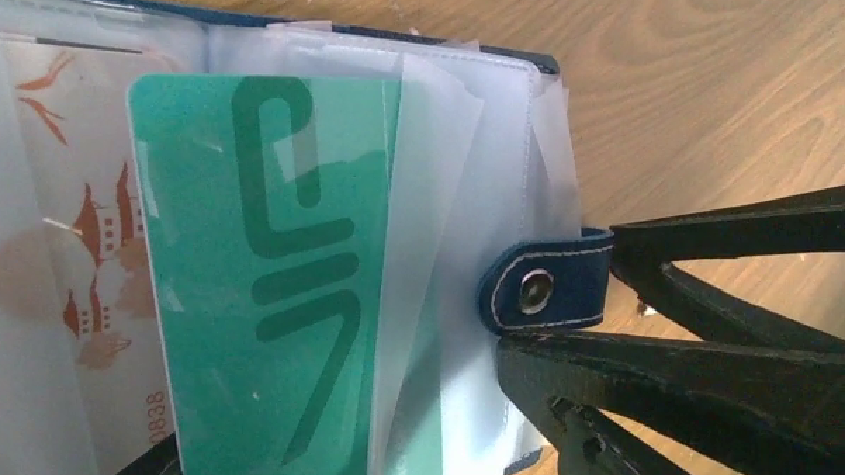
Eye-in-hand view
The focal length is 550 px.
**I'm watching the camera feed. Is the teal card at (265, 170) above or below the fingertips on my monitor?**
Above

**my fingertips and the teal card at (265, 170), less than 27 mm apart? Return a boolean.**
False

